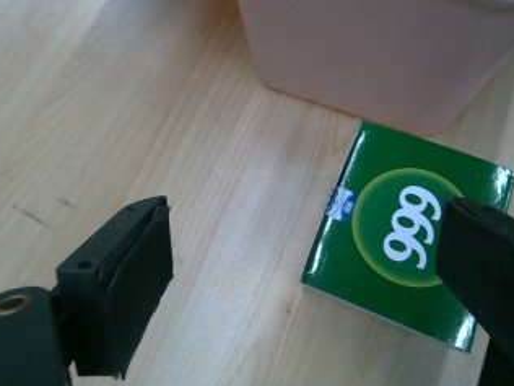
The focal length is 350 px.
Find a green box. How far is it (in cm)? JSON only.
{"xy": [371, 263], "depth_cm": 15.6}
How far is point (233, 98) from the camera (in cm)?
27.5
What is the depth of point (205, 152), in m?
0.26
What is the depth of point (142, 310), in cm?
8.0
